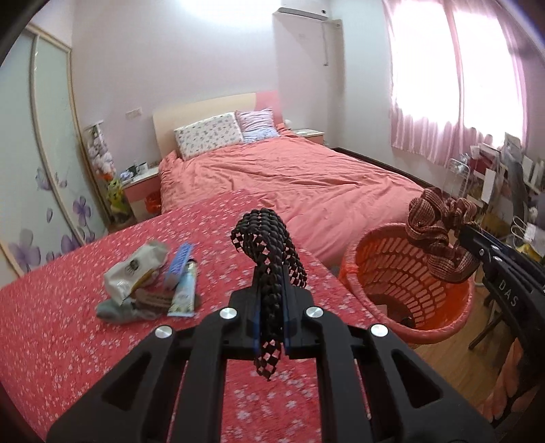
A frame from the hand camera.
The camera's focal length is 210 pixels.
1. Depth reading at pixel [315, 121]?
2.75m
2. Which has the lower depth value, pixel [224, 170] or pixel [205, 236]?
pixel [205, 236]
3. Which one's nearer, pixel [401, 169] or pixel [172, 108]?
pixel [172, 108]
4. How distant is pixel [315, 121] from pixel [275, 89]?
0.80m
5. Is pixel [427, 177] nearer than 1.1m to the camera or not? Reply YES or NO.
NO
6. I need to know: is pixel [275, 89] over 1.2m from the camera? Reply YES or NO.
YES
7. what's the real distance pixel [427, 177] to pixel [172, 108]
2.99m
